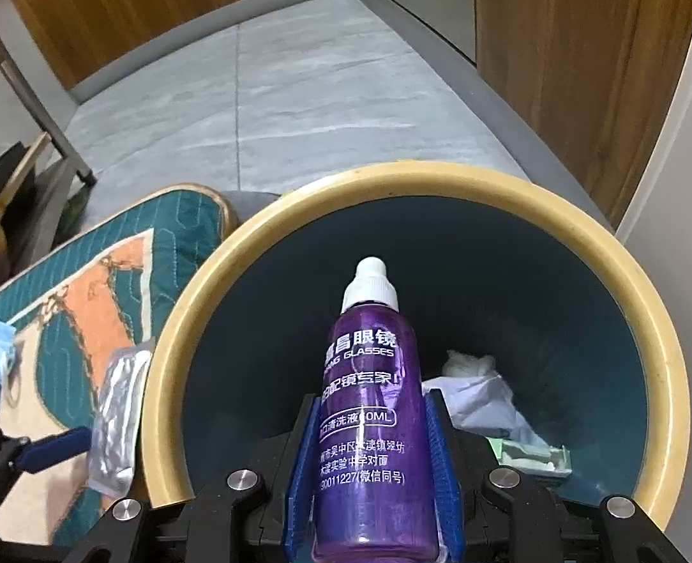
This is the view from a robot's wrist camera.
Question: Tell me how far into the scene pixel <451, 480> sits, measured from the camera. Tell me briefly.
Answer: Seen from the camera, pixel <451, 480> lies at a depth of 75 millimetres.

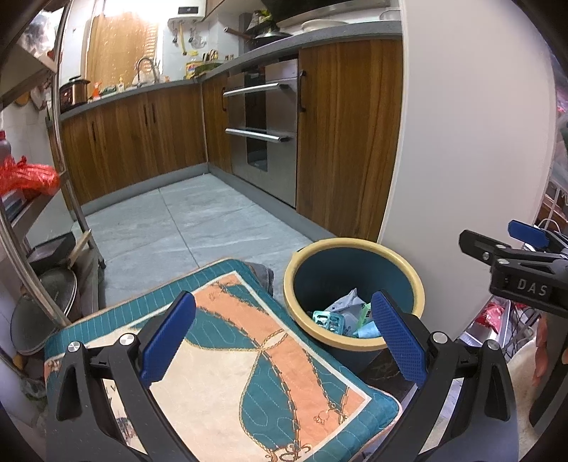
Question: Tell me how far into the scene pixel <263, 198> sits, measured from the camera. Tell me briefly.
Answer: Seen from the camera, pixel <263, 198> lies at a depth of 1101 millimetres.

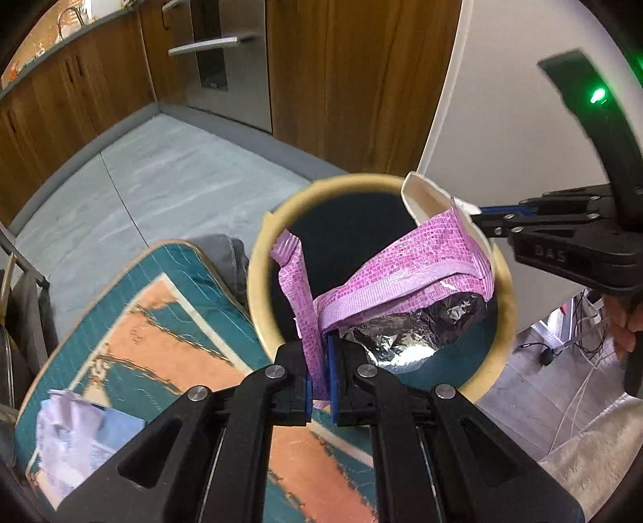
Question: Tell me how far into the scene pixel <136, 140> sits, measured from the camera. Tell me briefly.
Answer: Seen from the camera, pixel <136, 140> lies at a depth of 882 millimetres.

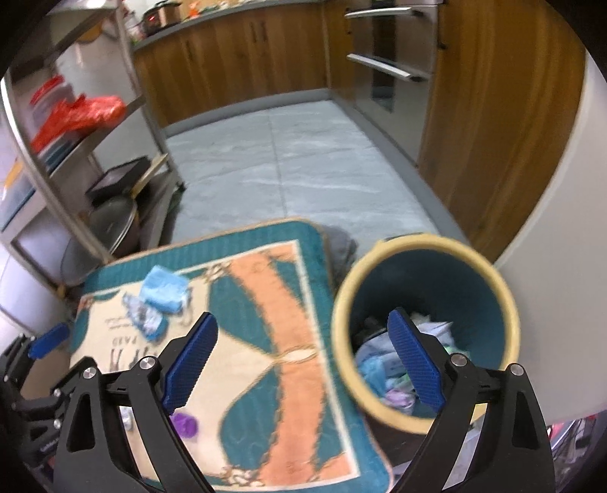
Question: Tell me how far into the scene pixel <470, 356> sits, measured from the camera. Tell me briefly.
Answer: Seen from the camera, pixel <470, 356> lies at a depth of 274 millimetres.

